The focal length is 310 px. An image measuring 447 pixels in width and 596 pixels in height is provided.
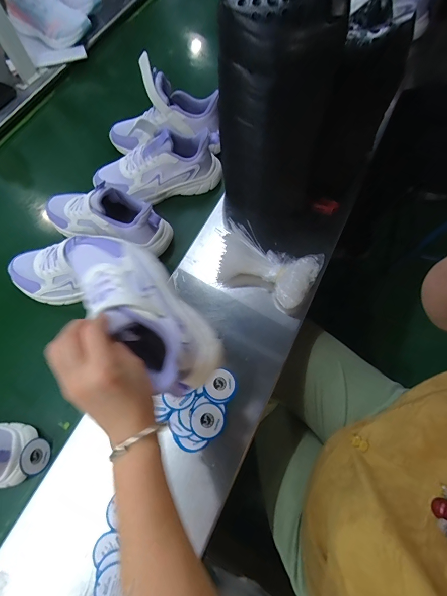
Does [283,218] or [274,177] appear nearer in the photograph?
[274,177]

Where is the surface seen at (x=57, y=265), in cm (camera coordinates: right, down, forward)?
(-26.4, -5.2, 49.2)

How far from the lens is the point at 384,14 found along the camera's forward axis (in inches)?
17.34

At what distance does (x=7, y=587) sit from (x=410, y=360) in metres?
1.186

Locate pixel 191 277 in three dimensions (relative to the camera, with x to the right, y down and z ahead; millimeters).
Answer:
(-57, -36, 541)

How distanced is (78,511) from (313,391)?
0.401 m

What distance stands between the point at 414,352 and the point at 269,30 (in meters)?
1.087

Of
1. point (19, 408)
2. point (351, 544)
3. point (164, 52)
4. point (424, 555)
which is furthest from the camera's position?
point (164, 52)

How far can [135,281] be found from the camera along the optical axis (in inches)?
14.54

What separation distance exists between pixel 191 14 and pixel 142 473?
4.660 feet

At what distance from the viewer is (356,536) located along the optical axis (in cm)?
25.4

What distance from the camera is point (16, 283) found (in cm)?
54.4

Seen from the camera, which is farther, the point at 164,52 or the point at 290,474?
the point at 164,52

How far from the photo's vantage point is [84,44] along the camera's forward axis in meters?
0.769

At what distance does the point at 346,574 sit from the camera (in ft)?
0.800

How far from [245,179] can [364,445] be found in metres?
0.446

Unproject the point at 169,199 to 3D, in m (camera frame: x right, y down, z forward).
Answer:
(-0.112, -0.206, 0.644)

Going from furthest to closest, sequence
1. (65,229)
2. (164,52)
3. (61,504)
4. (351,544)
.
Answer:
1. (164,52)
2. (65,229)
3. (61,504)
4. (351,544)

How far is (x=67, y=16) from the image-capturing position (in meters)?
0.746

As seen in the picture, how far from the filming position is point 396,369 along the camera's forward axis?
1.127 meters

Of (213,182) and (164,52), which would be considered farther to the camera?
(164,52)

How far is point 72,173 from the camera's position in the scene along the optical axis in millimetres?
813
